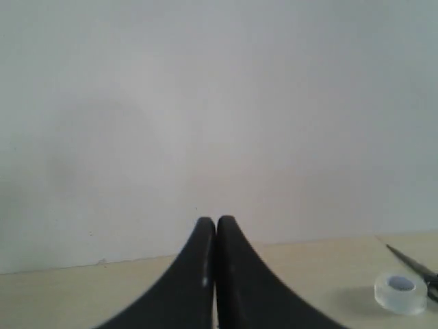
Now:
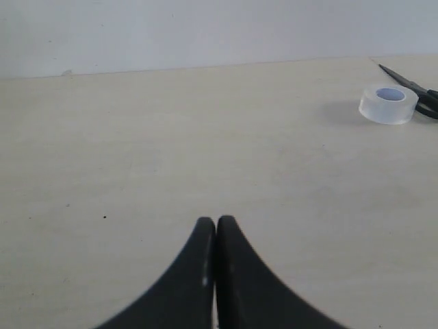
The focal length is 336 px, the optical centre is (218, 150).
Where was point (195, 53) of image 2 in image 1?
hidden
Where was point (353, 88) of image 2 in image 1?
[366, 271]
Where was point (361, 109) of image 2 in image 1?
[376, 297]
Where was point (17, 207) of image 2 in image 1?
out of view
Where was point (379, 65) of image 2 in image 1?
[387, 245]
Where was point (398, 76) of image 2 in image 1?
[406, 257]
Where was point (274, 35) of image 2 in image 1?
[286, 220]
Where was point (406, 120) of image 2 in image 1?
[422, 309]
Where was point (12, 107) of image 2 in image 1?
[50, 301]
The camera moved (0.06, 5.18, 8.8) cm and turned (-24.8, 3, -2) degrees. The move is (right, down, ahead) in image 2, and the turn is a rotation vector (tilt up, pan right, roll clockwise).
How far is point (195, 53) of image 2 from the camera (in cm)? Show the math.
Match in image 1: hidden, so can't triangulate
Estimated depth ≈ 64.4 cm
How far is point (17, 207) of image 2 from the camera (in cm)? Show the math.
Match in image 1: out of view, so can't triangulate
Estimated depth ≈ 37.1 cm
